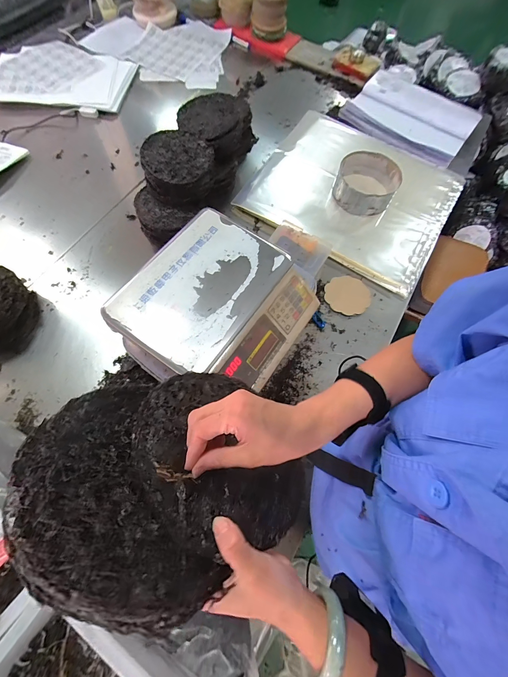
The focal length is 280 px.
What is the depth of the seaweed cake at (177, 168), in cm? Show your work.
Edges: (177, 130), (177, 206)
Actual span ≈ 22.9 cm
Span in pixels = 206 - 130 = 76 px
Depth = focal length · actual span / span in pixels = 280 · 22.9 / 76 = 84.4 cm
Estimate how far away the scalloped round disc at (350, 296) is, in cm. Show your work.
Edges: (323, 297), (371, 297)
Actual span ≈ 14.8 cm
Span in pixels = 371 - 323 = 48 px
Depth = focal length · actual span / span in pixels = 280 · 14.8 / 48 = 86.3 cm
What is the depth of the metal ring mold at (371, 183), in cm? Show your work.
Edges: (333, 184), (401, 183)
Actual span ≈ 23.1 cm
Span in pixels = √((401 - 333)² + (184 - 183)²) = 68 px
Depth = focal length · actual span / span in pixels = 280 · 23.1 / 68 = 95.1 cm
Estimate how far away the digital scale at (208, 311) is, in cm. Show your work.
Edges: (155, 379), (284, 251)
Actual span ≈ 37.0 cm
Span in pixels = √((284 - 155)² + (379 - 251)²) = 182 px
Depth = focal length · actual span / span in pixels = 280 · 37.0 / 182 = 56.9 cm
